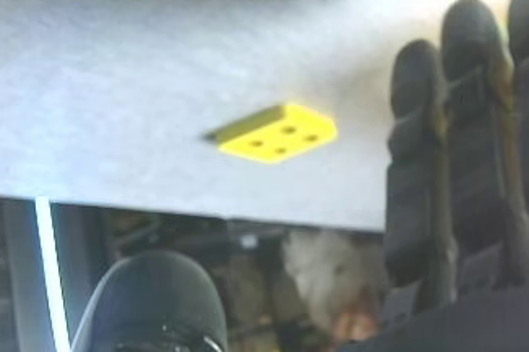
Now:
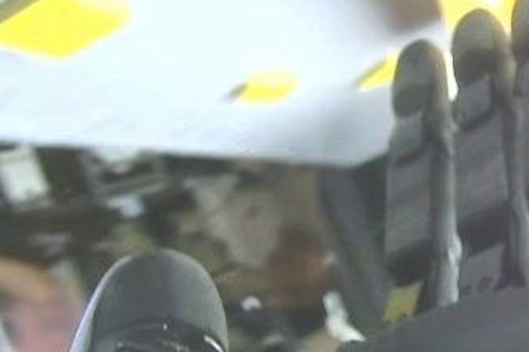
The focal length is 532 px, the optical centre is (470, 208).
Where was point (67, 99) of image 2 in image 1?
[261, 186]
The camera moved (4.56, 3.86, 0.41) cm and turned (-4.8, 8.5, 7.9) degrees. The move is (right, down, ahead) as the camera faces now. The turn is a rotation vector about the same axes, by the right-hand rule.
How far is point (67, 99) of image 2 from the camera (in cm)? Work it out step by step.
In image 1: (261, 186)
Lens distortion: small
Corrected for the turn = (261, 186) rotated by (4.8, -8.5, -7.9) degrees = (158, 175)
Shift in x = 158 - 67 = 91 px
Pixels from centre = 158 - 470 = -312 px
Depth = (focal length × move right - pixels from centre × move ahead) / shift = (532 × 4.56 - (-312) × 0.41) / 91 = (2425.92 - (-127.92)) / 91 = 2553.84 / 91 = 28.1 cm
